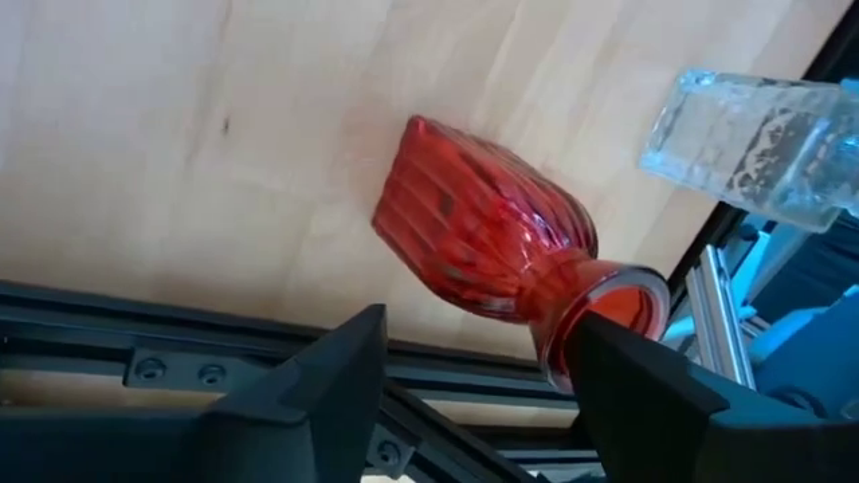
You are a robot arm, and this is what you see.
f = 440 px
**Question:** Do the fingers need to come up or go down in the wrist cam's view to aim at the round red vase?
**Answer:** up

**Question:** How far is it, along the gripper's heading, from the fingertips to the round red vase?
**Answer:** 0.6 inches

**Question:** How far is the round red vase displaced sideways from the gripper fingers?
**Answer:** right 0.2 inches

